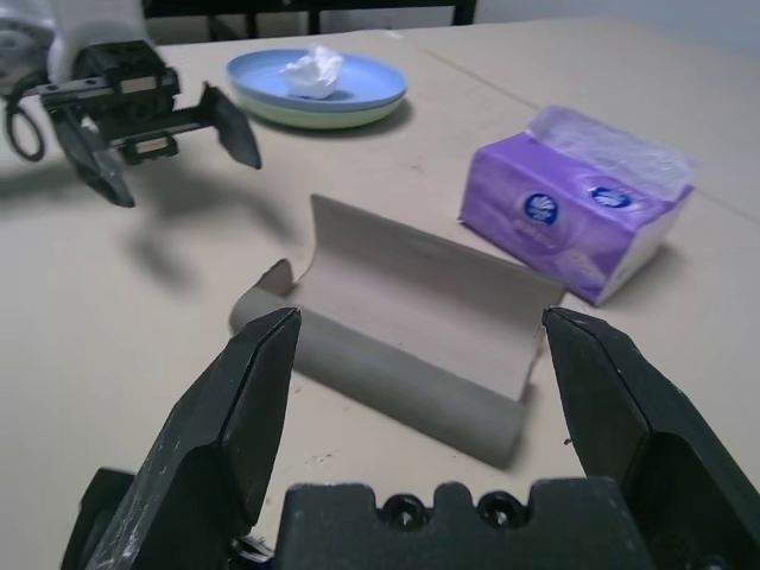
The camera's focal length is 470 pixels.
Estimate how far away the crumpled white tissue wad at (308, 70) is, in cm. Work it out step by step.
Actual size ≈ 5.4 cm
Opposite edges: (286, 65), (337, 78)
Size in the image = sqrt((337 - 286)^2 + (78 - 65)^2) = 53 px
Depth = focal length * actual size / size in the image = 470 * 5.4 / 53 = 47.9 cm
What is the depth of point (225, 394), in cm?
8.6
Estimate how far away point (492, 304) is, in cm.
26.7
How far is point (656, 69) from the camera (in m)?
0.80
